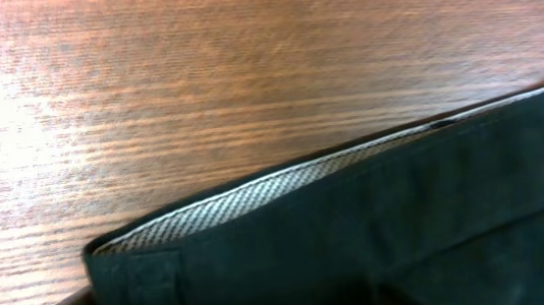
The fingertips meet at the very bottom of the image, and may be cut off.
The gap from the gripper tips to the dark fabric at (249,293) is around 5 mm.
